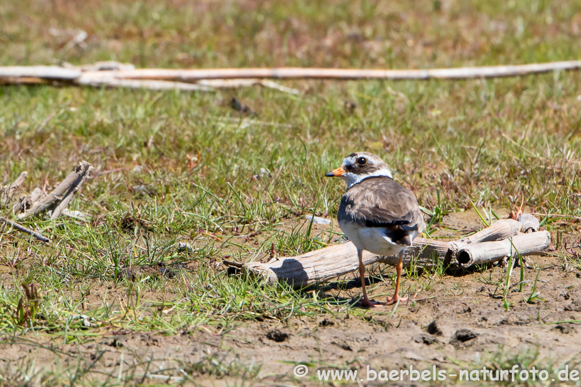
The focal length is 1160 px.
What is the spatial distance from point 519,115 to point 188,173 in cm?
495

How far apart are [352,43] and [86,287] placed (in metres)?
13.5

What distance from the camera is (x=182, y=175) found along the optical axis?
12.6 meters

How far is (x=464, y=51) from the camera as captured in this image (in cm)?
2037

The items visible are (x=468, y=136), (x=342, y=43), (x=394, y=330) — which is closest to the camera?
(x=394, y=330)

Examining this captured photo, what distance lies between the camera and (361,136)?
14305 millimetres

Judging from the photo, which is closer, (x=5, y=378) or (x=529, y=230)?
(x=5, y=378)

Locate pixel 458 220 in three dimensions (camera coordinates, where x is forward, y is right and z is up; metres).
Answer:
(11.23, 1.62, -0.26)

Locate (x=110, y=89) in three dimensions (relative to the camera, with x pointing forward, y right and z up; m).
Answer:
(17.62, -2.73, 1.59)

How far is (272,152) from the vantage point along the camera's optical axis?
522 inches

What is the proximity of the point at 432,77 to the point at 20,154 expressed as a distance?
7.39m

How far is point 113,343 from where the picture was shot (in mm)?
7250

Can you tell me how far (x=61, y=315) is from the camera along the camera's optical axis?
302 inches

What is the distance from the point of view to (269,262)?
8.70 meters

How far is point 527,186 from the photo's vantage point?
11.6 metres

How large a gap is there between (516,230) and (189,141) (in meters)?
5.40

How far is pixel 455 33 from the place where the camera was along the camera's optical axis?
2197cm

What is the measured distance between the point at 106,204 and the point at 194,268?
239 centimetres

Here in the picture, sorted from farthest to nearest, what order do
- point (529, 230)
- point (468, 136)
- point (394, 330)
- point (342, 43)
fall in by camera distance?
point (342, 43) → point (468, 136) → point (529, 230) → point (394, 330)

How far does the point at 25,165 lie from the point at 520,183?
5.31 meters

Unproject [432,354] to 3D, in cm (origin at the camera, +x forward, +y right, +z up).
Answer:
(698, 86, -97)

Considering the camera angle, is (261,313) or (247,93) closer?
(261,313)

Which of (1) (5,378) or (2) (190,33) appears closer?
(1) (5,378)
